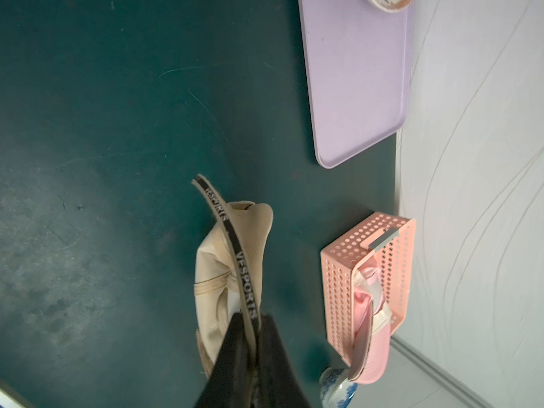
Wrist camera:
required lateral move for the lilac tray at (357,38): right
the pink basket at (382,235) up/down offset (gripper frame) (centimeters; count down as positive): 17.2
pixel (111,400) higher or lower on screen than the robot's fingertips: lower
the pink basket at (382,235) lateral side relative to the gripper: right
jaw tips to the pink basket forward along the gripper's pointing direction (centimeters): 29.8
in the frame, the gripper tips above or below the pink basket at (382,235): below
